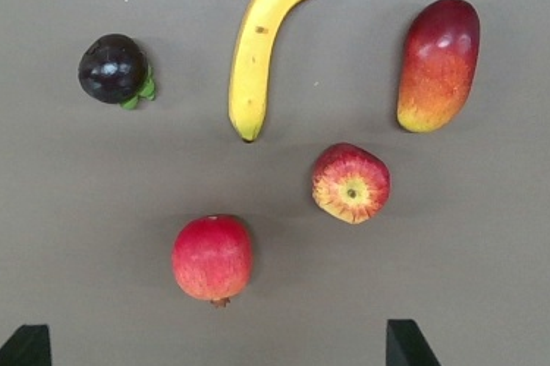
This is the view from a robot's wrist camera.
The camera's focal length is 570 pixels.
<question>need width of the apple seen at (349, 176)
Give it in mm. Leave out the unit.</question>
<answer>70</answer>
